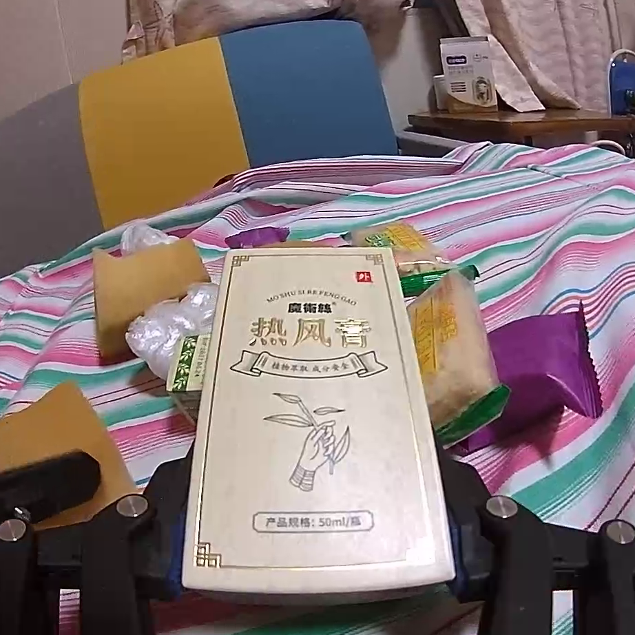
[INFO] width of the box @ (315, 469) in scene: 0.050m
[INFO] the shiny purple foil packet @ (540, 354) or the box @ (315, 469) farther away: the shiny purple foil packet
